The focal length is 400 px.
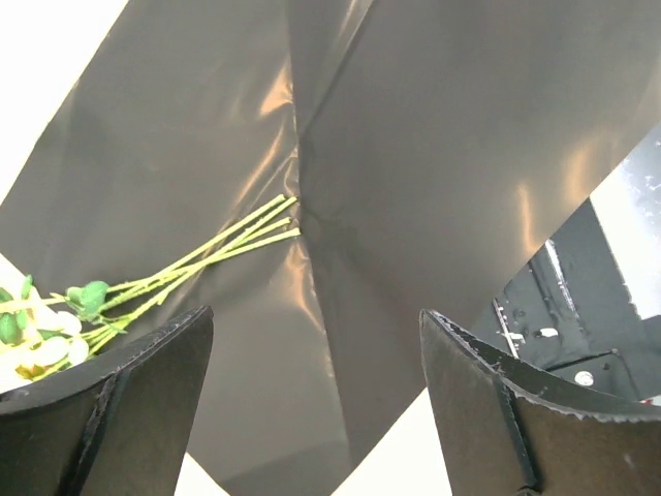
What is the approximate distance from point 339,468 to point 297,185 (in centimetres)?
29.8

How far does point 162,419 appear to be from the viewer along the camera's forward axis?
106 millimetres

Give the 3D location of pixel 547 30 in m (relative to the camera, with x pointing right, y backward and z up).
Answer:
(0.133, -0.252, 0.140)

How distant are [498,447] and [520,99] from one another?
24.7cm

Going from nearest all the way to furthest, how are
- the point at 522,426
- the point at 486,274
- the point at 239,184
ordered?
the point at 522,426, the point at 486,274, the point at 239,184

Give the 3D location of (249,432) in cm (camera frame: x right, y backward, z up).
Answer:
(-9.6, -43.5, -19.7)

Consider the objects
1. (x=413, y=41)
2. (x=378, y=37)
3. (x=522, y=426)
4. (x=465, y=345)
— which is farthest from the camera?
(x=378, y=37)

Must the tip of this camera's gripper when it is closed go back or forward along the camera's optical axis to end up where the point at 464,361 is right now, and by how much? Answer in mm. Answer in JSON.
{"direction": "back", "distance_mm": 49}

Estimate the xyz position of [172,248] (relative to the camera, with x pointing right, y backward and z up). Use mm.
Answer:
(-184, -450, 3)

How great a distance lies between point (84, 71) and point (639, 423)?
0.589m

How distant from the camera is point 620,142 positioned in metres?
0.226

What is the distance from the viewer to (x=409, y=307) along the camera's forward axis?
0.339 m

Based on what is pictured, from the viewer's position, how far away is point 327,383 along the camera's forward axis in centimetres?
41.7

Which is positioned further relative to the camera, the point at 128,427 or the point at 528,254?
the point at 528,254

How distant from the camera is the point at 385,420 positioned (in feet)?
1.302

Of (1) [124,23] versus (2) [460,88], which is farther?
(1) [124,23]

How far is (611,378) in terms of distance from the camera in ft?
1.185

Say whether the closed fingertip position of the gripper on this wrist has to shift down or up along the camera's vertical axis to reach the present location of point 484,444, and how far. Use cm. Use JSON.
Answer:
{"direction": "down", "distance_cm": 1.7}

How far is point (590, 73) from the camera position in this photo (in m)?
0.236

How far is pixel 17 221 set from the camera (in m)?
0.492

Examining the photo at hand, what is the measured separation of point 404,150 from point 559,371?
0.820ft

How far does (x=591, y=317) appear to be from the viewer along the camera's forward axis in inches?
14.35

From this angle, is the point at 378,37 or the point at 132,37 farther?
the point at 132,37

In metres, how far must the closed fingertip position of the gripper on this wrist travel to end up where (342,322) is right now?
0.269

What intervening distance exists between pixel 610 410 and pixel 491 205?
23.1 cm

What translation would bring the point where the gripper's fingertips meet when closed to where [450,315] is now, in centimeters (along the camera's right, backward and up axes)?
(9.3, -15.3, -2.4)

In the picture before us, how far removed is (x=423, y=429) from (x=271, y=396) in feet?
0.530
